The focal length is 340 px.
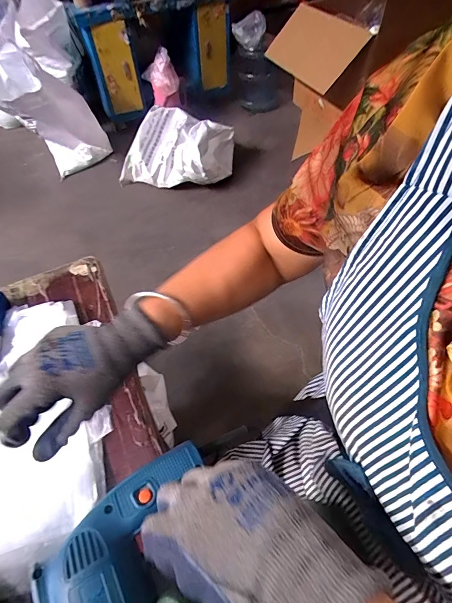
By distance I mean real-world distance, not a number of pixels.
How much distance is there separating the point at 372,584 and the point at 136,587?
0.720ft

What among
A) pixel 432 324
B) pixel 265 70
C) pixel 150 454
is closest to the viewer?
pixel 432 324

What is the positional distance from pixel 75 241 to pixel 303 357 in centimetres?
131.0

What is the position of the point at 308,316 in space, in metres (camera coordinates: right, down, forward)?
(0.299, 0.055, 1.227)

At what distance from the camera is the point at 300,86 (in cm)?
143.0

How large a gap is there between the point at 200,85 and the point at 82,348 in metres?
2.19

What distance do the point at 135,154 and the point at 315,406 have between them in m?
1.68

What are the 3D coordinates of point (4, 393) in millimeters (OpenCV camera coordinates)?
(-194, 81, 296)

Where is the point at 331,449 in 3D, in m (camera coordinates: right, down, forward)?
(0.118, 0.166, 0.379)

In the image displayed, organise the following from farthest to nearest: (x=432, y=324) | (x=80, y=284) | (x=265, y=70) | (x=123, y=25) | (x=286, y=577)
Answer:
(x=265, y=70) → (x=123, y=25) → (x=80, y=284) → (x=432, y=324) → (x=286, y=577)

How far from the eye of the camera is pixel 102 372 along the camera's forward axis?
30.1 cm

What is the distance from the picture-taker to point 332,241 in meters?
0.28

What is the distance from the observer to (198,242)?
171.4cm

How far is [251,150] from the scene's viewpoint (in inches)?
76.26

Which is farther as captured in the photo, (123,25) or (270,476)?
(123,25)

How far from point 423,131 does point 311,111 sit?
156.9cm

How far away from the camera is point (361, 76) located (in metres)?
1.11

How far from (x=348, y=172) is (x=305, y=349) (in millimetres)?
1038

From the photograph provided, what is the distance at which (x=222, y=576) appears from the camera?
180mm

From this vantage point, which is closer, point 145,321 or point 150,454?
point 145,321

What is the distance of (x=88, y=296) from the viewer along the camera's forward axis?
53.0 centimetres

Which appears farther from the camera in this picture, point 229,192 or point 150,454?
point 229,192

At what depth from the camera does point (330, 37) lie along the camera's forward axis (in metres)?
1.36
